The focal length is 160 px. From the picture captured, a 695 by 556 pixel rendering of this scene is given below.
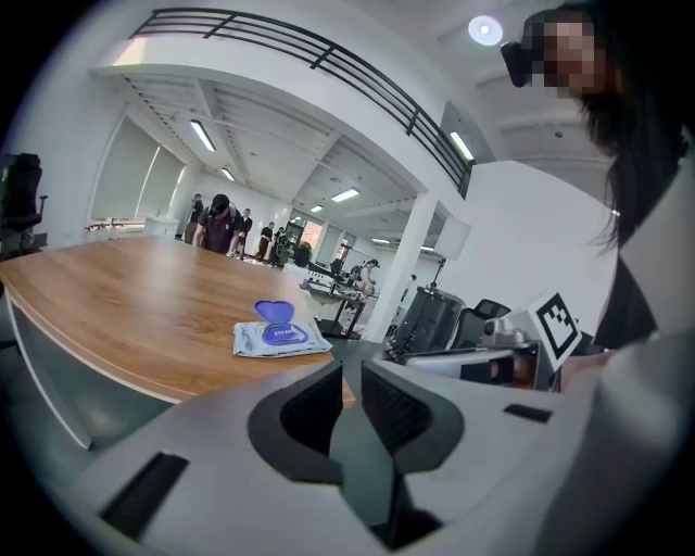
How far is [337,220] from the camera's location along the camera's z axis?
450.6cm

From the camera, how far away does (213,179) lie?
3.532 m

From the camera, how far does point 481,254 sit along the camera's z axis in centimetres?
208.7

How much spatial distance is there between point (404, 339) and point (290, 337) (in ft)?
6.384

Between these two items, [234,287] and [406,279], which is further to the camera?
[406,279]

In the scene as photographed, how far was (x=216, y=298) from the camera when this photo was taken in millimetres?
412

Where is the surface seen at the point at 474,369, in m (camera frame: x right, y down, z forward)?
(0.100, 0.075, 0.104)

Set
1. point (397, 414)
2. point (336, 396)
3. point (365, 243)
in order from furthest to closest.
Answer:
point (365, 243) > point (336, 396) > point (397, 414)

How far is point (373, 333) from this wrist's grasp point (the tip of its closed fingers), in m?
2.371

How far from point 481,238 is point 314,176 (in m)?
3.533

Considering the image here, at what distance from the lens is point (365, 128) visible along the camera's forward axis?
1.407 metres

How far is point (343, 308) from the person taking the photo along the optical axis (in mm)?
2462

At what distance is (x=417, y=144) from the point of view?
1736 millimetres

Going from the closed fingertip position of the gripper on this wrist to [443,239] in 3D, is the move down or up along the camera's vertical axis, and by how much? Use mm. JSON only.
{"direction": "up", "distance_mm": 448}

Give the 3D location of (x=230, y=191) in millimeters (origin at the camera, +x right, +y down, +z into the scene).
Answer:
(-3526, -2557, 3869)

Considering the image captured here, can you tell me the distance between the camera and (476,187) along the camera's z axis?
2.302 metres

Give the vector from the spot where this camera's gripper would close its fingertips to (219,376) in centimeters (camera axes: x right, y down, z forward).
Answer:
(-22.2, 10.8, 9.2)

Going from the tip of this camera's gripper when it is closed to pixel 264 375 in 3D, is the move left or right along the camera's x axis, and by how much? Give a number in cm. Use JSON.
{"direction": "left", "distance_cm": 16.4}

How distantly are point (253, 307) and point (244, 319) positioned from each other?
0.285 feet

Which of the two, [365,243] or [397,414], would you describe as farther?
[365,243]

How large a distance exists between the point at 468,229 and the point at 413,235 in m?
0.858

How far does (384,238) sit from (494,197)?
282.9 cm

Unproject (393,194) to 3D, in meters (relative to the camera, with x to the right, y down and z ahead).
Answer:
(0.861, -1.655, 2.989)

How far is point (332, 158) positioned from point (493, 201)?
2.794 meters

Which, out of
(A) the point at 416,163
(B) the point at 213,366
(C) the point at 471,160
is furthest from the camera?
(C) the point at 471,160

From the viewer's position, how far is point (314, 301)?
2064mm

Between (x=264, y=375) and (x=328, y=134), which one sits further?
(x=328, y=134)
